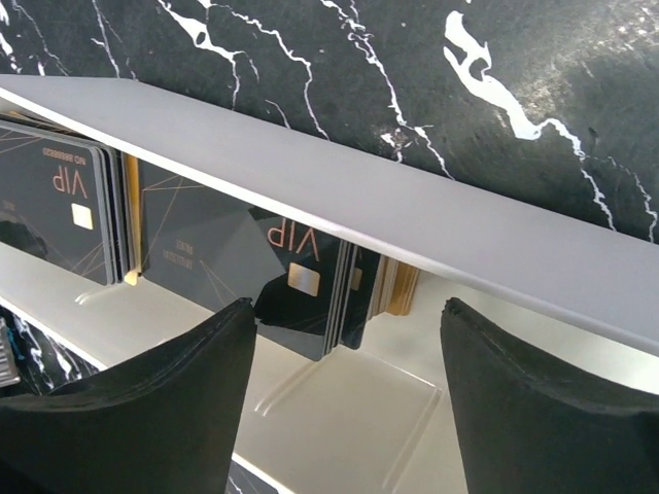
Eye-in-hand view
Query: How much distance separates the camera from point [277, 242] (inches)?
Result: about 5.6 inches
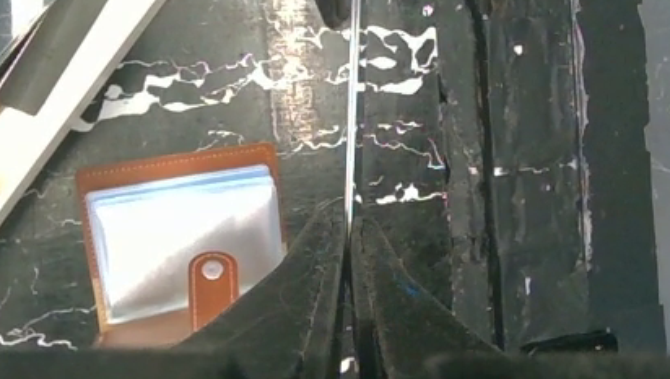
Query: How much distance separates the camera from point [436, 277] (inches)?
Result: about 17.0 inches
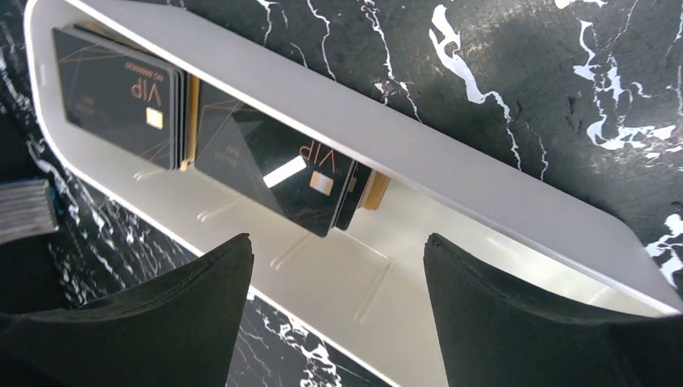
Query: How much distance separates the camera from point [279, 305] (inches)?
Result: about 7.1 inches
